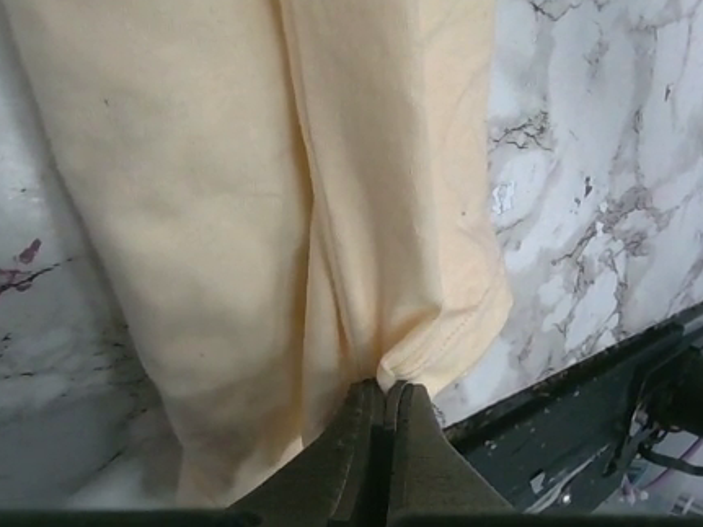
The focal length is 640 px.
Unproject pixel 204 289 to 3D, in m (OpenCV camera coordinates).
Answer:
(-0.028, 0.005, 0.127)

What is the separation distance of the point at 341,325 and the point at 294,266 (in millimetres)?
17

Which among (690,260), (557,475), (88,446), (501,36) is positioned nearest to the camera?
(88,446)

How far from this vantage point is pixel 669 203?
1.165ft

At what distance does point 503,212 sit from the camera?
0.22 metres

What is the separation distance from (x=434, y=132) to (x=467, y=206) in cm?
2.5

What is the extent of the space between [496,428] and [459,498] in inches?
8.56

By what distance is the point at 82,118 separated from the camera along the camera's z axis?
0.344 feet

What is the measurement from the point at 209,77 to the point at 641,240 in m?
0.29

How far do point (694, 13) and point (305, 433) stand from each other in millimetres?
272

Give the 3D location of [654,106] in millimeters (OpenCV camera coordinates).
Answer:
(142, -73, 291)

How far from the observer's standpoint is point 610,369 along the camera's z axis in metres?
0.38

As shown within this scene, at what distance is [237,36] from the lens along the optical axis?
118 mm

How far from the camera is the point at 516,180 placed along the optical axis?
219mm

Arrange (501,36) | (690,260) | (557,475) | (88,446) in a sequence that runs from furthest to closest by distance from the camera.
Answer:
(690,260)
(557,475)
(501,36)
(88,446)

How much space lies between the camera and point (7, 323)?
11.1 centimetres

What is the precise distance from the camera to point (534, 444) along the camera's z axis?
1.041ft

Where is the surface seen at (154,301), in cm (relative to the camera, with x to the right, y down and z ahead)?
(-3.6, 0.7, 12.1)

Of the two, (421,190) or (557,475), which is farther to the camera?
(557,475)

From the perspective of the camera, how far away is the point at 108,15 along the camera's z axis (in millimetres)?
102

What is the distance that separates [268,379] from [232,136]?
0.05 m

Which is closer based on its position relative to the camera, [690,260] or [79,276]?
[79,276]
